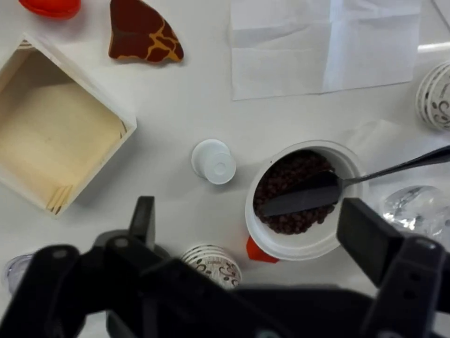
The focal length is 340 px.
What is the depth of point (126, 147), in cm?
41.7
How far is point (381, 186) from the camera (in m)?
0.479
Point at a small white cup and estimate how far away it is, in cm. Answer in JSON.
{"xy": [213, 162], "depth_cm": 38.8}
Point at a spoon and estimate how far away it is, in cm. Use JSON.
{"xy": [305, 201], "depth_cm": 44.5}
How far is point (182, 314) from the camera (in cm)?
8.1
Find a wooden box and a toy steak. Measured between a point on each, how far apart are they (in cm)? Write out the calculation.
Wooden box: at (42, 126), depth ~ 39.3 cm
Toy steak: at (146, 32), depth ~ 36.8 cm
Difference in the image plane ~ 15.5 cm
Depth difference = 39.3 - 36.8 = 2.5 cm
Straight-line distance = sqrt(difference in the image plane**2 + depth difference**2) = sqrt(15.5**2 + 2.5**2) = 15.7 cm
